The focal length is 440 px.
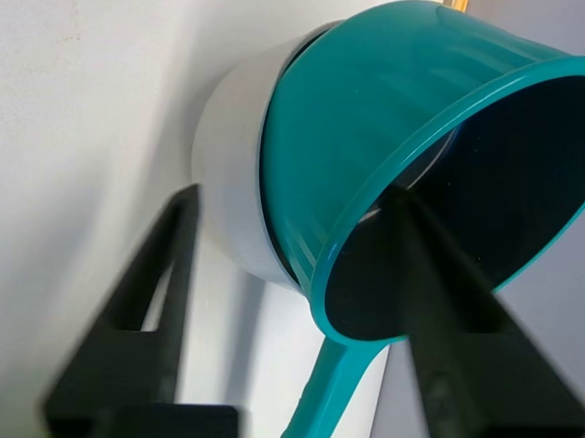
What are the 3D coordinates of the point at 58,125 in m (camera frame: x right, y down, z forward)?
(-0.095, -0.038, 0.170)

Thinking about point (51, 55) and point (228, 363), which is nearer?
point (51, 55)

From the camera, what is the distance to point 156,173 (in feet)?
0.68

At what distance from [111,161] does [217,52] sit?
85mm

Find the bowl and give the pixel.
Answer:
(231,173)

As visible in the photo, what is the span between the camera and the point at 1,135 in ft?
0.50

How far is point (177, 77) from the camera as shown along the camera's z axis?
0.694 ft

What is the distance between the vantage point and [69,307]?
18.0cm

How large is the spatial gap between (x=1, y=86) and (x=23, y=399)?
0.410ft

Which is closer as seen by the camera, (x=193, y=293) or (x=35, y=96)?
(x=35, y=96)

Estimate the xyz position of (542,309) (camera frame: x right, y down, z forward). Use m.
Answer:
(0.190, 0.070, 0.353)

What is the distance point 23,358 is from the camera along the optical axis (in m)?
0.17

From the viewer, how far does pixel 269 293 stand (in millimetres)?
281

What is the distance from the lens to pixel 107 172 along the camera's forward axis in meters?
0.19

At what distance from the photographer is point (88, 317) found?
18.7cm

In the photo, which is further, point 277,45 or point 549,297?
point 549,297

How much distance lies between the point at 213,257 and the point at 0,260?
0.353 feet

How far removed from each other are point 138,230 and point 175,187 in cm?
2.9
